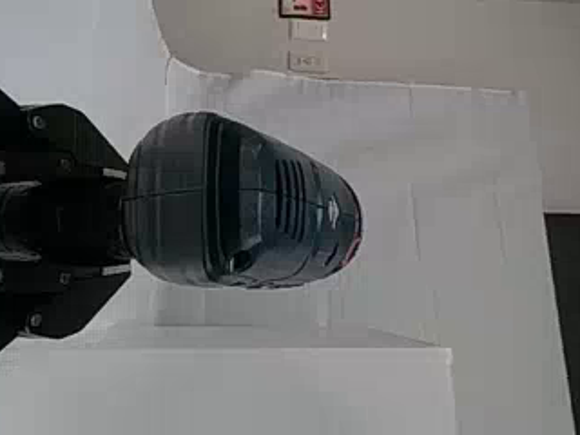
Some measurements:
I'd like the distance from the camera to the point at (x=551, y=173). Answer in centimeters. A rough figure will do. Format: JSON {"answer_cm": 118}
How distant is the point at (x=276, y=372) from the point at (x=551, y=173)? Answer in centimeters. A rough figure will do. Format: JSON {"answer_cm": 119}
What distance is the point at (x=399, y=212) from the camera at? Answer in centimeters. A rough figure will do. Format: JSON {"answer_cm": 101}
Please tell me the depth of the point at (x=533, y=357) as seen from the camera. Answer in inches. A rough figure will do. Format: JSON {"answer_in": 38}
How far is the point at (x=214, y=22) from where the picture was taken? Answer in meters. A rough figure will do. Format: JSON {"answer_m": 1.16}
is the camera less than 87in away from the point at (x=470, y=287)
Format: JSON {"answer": true}
